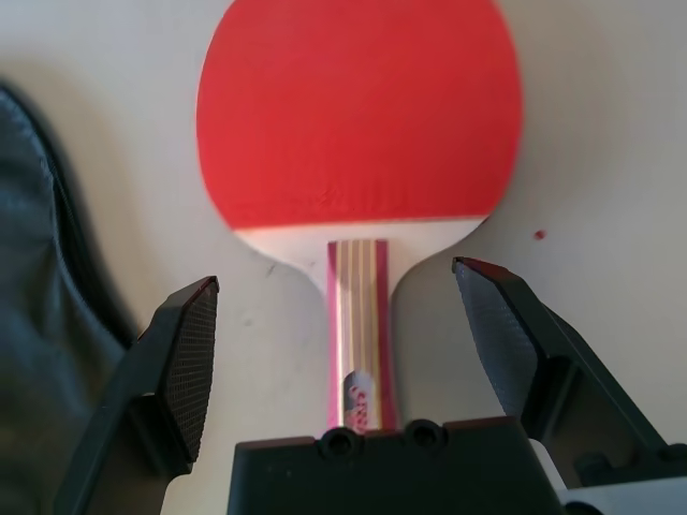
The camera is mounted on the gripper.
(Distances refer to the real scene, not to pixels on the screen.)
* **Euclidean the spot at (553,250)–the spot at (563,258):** 0.5 centimetres
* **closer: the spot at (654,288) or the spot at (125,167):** The spot at (654,288)
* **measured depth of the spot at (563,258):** 18.3 centimetres
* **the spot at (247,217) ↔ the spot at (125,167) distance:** 8.3 centimetres
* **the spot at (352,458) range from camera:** 6.2 centimetres
